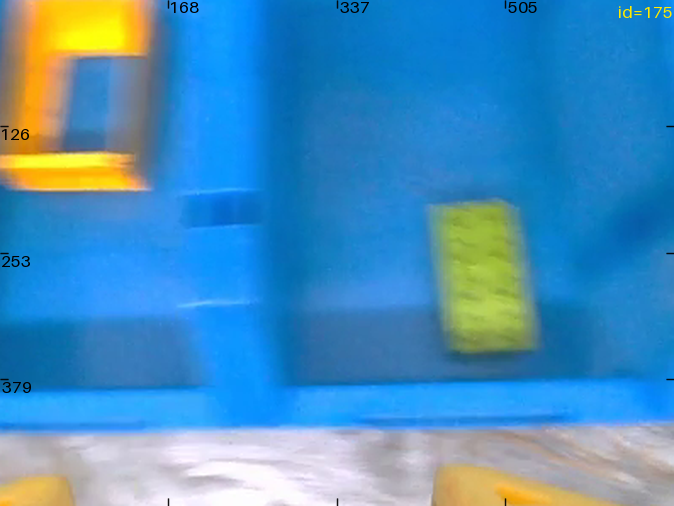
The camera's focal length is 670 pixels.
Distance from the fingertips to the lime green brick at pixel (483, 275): 21.1 centimetres.
